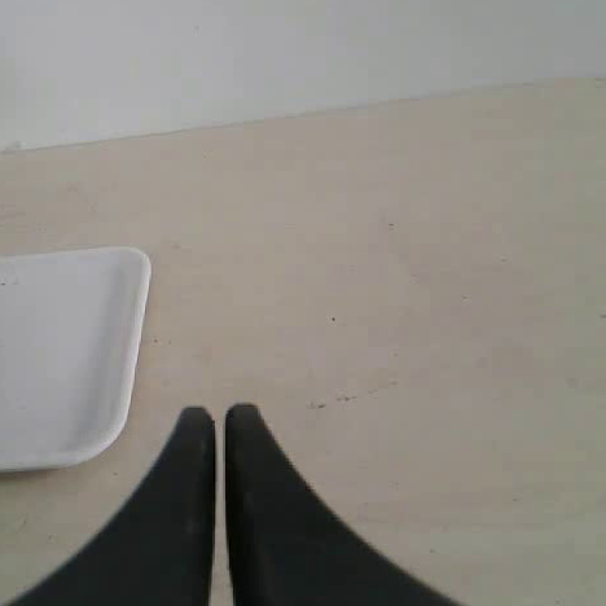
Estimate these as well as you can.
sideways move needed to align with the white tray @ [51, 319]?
left: 11.2 cm
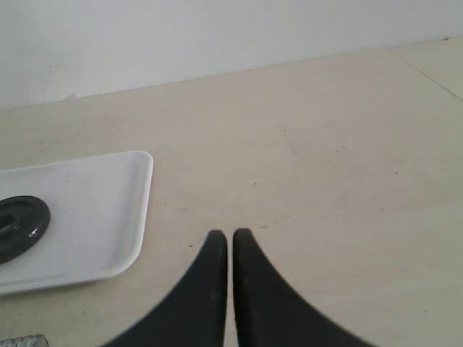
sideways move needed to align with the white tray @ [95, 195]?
left: 15.5 cm
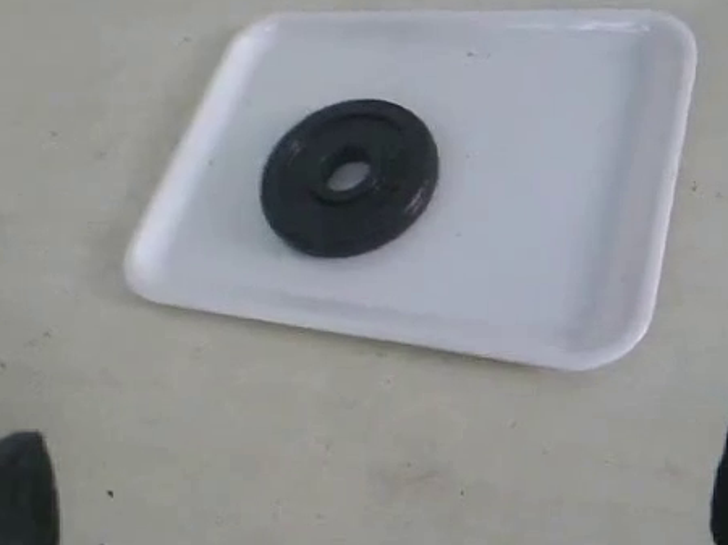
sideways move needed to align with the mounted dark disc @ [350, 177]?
left: 1.4 cm
